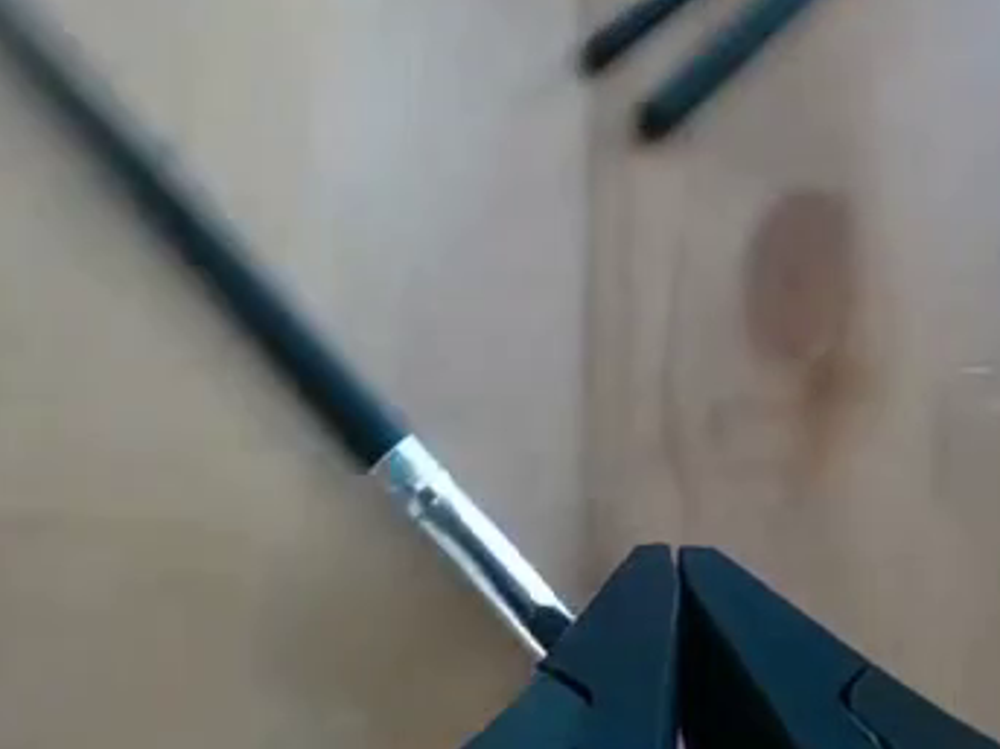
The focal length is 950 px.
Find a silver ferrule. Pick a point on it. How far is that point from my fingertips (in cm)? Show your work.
Where the fingertips would meet: at (689, 577), depth ~ 10.9 cm
Silver ferrule: at (412, 473), depth ~ 10.9 cm
Ahead = object depth - fingertip depth = 10.9 - 10.9 = 0.0 cm
Right of the fingertips ~ -3.2 cm
Down from the fingertips ~ -1.2 cm
Straight-line distance = sqrt(ahead**2 + right**2 + down**2) = sqrt(0.0**2 + (-3.2)**2 + (-1.2)**2) = 3.4 cm
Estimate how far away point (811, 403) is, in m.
0.122
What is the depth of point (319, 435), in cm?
10.8
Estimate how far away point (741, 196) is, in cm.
12.7
